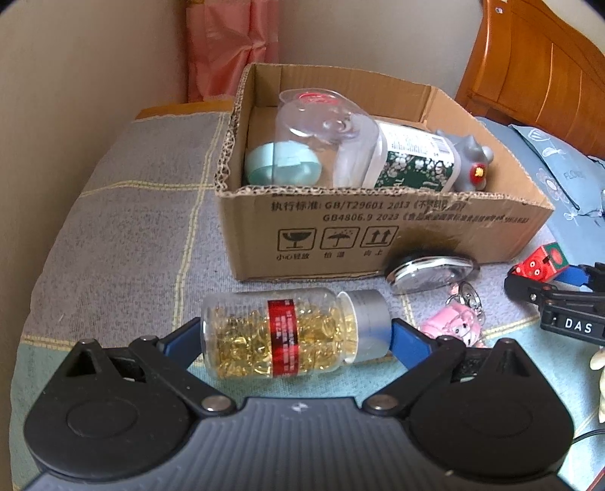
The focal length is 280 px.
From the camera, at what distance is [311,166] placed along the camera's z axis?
0.201 m

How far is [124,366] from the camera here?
79 mm

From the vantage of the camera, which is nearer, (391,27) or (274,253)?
(274,253)

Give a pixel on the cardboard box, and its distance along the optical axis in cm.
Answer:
(378,215), 14.2 cm

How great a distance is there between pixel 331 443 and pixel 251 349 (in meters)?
0.072

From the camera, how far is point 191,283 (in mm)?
177

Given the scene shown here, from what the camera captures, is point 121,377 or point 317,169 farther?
point 317,169

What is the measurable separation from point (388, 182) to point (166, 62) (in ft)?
1.967

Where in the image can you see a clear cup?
(325, 132)

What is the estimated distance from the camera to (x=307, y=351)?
120 millimetres

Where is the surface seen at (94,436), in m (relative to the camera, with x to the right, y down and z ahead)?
(-0.044, 0.040, 0.039)

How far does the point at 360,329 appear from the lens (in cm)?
12.2

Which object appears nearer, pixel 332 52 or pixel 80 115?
pixel 80 115

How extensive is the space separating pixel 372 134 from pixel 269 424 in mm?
166

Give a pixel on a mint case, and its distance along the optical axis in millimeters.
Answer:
(282, 166), 197 millimeters

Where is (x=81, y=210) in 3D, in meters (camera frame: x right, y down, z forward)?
(-0.201, -0.040, 0.201)

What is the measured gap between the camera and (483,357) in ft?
0.262

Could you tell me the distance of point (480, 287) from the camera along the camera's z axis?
20.0 centimetres

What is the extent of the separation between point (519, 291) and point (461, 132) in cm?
19.7

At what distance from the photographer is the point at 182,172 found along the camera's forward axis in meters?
0.242
